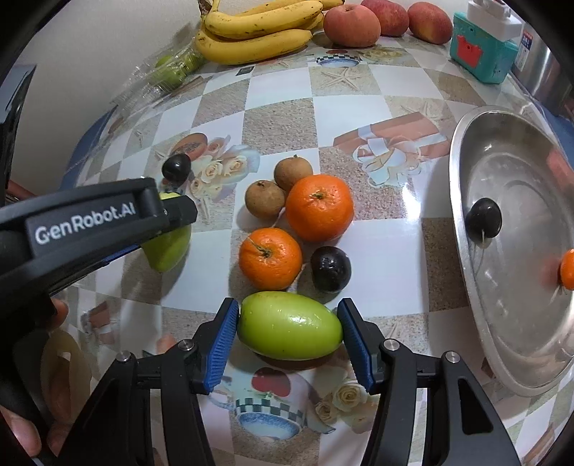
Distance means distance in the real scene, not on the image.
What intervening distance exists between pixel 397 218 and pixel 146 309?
214 millimetres

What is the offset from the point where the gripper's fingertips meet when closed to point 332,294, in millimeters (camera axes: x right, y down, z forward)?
(27, -8, 1)

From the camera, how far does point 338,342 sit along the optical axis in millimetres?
101

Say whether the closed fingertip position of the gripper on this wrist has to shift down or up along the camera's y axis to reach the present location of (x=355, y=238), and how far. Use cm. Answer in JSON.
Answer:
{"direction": "up", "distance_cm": 4.2}

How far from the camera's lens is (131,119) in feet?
0.873

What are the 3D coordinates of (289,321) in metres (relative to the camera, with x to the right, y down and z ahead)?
(0.002, 0.033, 0.094)

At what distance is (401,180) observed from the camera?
0.439 feet

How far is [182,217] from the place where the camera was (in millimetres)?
117

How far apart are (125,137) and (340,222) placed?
13.73 inches

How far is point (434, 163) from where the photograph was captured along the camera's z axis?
0.129m

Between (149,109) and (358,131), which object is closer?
(358,131)

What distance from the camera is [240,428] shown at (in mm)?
118

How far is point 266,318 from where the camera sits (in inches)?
3.72

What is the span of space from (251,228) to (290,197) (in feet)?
0.148

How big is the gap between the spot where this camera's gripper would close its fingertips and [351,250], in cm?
5.3

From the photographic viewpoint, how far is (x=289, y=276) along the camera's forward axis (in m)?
0.118

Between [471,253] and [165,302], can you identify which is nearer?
[471,253]

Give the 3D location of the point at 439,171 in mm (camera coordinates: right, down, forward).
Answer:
(114, -56, 127)

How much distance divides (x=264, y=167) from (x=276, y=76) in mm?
125

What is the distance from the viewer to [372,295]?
0.406 feet

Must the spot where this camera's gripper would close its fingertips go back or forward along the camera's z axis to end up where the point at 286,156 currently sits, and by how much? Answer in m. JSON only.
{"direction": "forward", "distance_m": 0.031}

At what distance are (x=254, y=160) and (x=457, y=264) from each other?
16.9 centimetres

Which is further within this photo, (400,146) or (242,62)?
(242,62)

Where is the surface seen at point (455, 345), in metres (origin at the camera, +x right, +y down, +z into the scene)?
(0.109, 0.063, 0.100)

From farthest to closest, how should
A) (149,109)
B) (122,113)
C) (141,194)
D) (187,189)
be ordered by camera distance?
(122,113) → (149,109) → (187,189) → (141,194)

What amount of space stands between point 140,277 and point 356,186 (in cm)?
20.1

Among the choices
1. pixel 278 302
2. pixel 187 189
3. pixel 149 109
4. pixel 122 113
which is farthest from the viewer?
pixel 122 113
